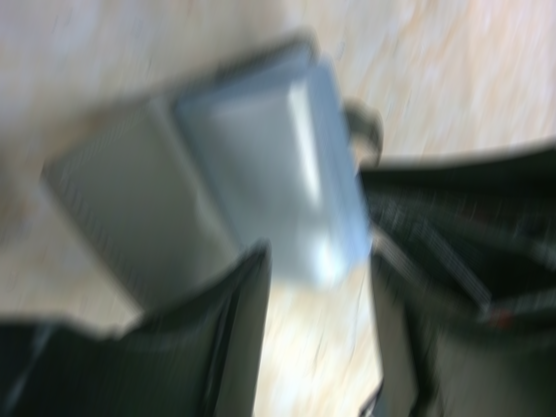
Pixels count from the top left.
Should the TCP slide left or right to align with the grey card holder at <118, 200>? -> Left
